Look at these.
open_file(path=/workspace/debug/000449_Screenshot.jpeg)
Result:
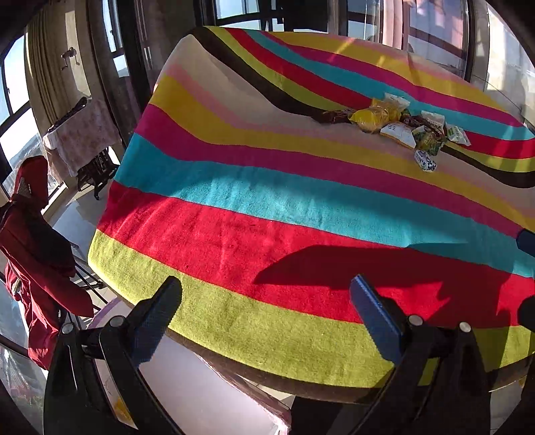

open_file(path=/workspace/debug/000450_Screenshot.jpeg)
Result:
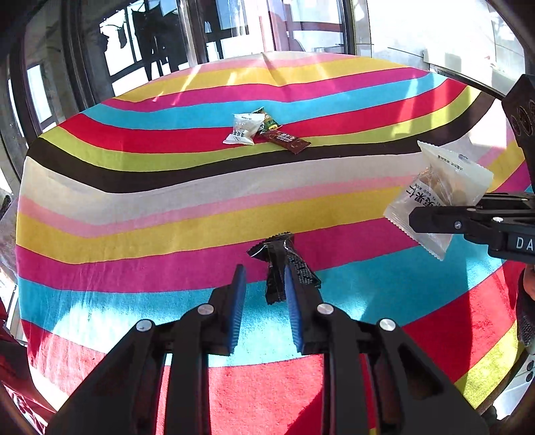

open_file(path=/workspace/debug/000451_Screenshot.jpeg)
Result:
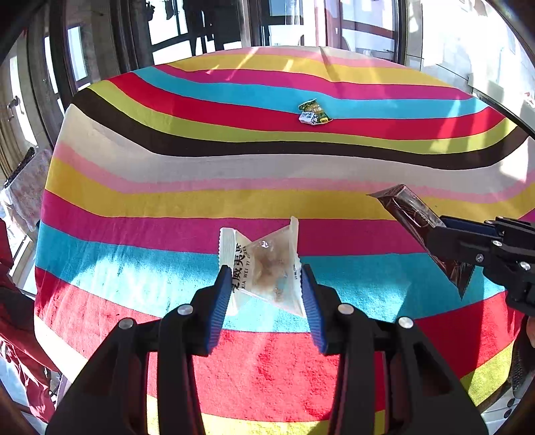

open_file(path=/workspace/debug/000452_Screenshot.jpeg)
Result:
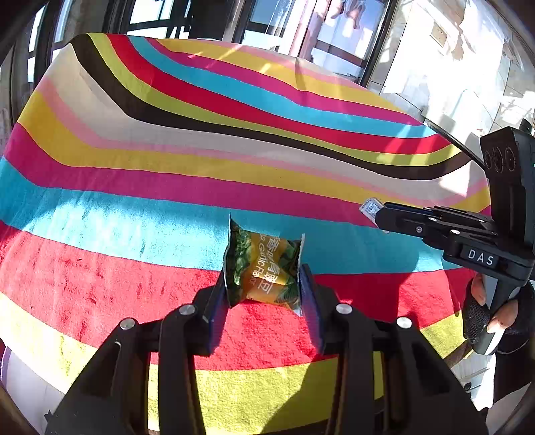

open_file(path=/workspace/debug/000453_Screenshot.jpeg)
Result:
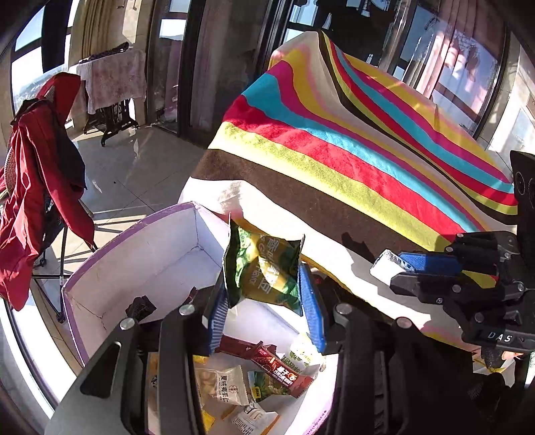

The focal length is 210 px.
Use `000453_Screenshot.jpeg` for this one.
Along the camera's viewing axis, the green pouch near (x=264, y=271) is 10.6 centimetres out.
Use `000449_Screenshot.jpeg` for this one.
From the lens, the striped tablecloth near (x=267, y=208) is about 18.1 centimetres away.
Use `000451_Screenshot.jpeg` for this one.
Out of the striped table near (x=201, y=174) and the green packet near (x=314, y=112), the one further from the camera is the green packet.
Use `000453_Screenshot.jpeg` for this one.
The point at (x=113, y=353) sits 4.8 centimetres from the camera.
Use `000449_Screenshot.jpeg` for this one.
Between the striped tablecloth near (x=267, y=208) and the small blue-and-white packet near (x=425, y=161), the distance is 21.8 centimetres.
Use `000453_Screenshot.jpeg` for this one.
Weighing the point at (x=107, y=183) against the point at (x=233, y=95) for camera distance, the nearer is the point at (x=107, y=183).
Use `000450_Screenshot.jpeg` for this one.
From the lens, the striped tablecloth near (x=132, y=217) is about 23.7 centimetres away.
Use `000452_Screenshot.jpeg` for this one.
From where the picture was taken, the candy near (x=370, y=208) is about 16.0 centimetres away.
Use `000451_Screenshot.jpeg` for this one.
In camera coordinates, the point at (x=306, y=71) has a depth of 36.5 centimetres.
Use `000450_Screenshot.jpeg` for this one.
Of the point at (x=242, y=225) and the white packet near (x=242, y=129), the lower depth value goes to the point at (x=242, y=225).
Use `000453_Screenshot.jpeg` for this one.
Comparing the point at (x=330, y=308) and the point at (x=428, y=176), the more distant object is the point at (x=428, y=176).
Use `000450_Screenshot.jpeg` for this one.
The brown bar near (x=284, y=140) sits 31.1 centimetres from the camera.
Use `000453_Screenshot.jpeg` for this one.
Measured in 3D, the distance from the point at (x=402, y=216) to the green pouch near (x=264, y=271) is 16.5 centimetres.
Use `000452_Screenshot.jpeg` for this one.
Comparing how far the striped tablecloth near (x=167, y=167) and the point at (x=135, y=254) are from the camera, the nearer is the point at (x=135, y=254).
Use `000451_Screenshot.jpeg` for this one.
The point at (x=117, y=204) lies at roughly 23.4 centimetres from the camera.
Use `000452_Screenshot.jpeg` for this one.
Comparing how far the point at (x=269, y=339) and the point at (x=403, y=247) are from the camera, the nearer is the point at (x=269, y=339).
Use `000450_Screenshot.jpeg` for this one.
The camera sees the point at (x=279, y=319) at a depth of 13.4 centimetres.
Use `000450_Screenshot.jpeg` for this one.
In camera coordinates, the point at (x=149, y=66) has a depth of 120.3 centimetres.
